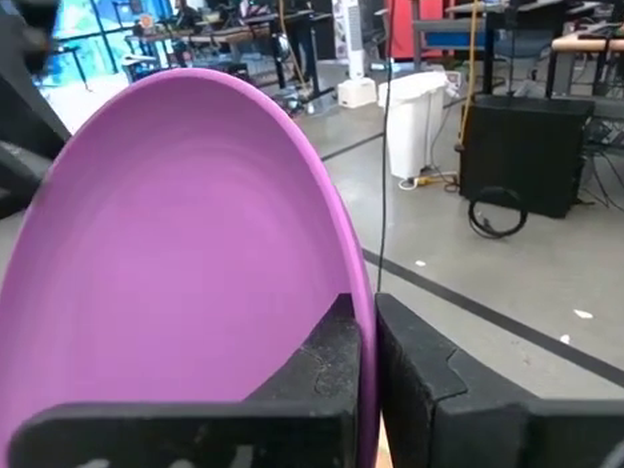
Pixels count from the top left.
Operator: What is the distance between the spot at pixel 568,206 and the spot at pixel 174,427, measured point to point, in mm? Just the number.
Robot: 2611
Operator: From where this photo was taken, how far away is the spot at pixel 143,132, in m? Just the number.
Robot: 0.173
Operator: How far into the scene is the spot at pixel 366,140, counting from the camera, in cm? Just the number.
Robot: 374.9
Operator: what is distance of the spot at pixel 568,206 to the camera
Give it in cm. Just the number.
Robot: 224.7
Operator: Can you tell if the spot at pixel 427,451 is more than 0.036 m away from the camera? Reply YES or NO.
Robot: YES
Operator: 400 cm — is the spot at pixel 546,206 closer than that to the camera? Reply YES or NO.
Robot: YES
